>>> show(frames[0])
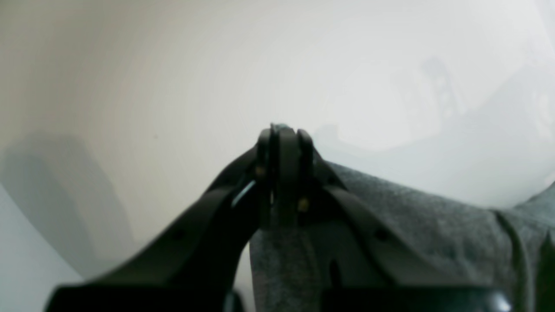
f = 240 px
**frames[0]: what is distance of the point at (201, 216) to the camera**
6.8 centimeters.

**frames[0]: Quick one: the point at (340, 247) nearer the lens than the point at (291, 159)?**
Yes.

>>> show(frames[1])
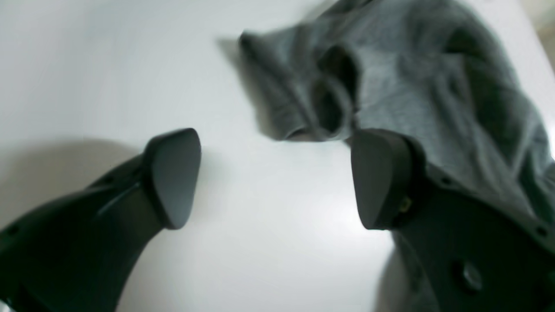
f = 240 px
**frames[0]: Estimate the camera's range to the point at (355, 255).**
6.2 centimeters.

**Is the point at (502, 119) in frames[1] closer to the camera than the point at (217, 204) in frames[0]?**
No.

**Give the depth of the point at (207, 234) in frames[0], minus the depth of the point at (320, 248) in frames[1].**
-9.7 centimeters.

